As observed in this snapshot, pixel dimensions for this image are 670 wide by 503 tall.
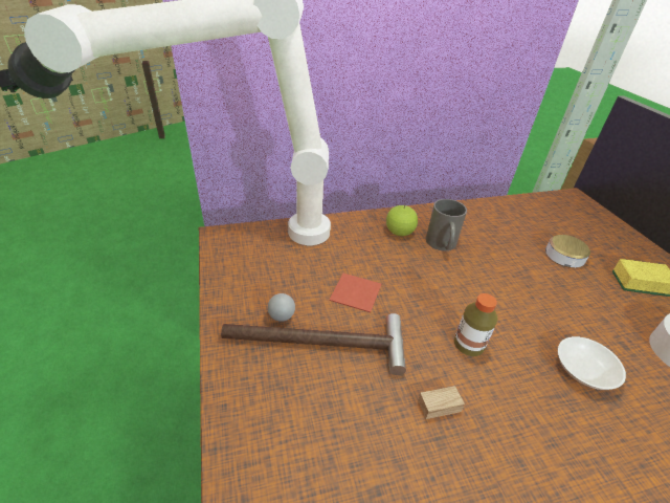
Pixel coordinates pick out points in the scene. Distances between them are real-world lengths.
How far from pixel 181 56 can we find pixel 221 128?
19.5 cm

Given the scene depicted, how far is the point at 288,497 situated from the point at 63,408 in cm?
135.3

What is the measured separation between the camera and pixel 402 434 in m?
0.579

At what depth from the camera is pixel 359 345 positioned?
679 mm

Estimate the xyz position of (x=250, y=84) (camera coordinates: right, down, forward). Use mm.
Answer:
(-218, -432, 1040)

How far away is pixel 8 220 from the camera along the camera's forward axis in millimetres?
2304

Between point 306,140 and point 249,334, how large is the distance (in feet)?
1.225

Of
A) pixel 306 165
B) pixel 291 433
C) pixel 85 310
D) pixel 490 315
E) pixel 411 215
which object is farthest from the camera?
pixel 85 310

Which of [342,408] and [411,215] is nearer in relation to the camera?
[342,408]

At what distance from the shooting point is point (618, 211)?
1069 mm

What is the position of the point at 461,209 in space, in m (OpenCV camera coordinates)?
(0.284, -0.095, 0.905)

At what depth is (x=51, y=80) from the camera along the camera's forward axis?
644mm

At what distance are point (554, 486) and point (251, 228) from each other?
2.407 feet

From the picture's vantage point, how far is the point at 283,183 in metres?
1.246

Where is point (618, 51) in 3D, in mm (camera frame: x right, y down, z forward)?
(1440, -1014, 2046)

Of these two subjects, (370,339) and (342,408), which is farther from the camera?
(370,339)

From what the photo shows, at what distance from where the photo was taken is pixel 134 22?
1.887 ft

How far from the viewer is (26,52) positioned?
0.615 meters

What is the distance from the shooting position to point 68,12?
555mm

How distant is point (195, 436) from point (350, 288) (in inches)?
38.56

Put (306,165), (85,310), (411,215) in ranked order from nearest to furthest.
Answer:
(306,165) → (411,215) → (85,310)

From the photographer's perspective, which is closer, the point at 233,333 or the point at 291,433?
the point at 291,433

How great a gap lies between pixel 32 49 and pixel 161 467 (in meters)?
1.259
